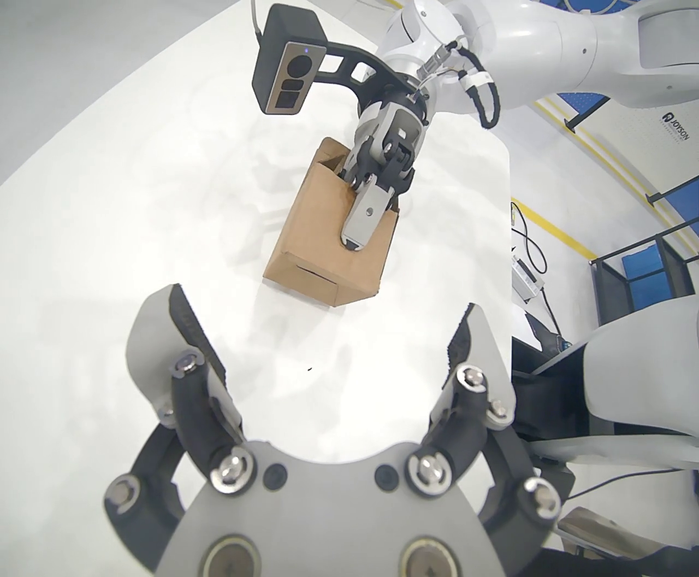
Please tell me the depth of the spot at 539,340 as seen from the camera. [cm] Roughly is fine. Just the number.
75

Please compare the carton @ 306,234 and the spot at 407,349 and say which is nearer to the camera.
carton @ 306,234

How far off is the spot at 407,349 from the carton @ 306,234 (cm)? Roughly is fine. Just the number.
19

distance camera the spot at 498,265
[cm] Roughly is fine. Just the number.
42

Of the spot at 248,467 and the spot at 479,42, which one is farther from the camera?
spot at 479,42

